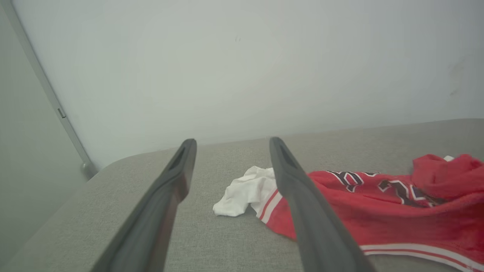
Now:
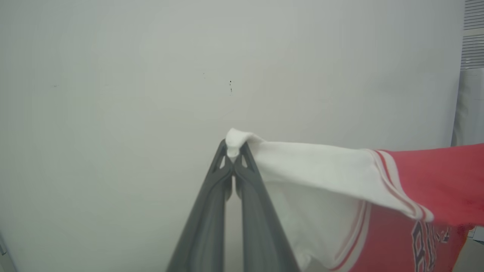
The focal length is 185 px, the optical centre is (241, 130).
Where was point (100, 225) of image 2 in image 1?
[135, 100]
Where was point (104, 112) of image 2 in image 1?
out of view
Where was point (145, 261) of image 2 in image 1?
[177, 138]
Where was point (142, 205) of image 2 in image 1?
[169, 81]
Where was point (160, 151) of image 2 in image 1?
[180, 20]
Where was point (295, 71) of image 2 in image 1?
out of view
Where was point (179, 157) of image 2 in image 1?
[201, 28]
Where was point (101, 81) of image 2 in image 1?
out of view
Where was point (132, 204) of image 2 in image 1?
[160, 80]
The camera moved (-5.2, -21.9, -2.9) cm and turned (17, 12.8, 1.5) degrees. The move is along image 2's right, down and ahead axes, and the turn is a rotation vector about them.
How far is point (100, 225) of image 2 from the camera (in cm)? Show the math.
Same point in image 1: (135, 100)
Lens distortion: too large to triangulate
Estimated depth ≈ 56.3 cm
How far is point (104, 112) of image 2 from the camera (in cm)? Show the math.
Same point in image 1: out of view, so can't triangulate
Estimated depth ≈ 53.1 cm
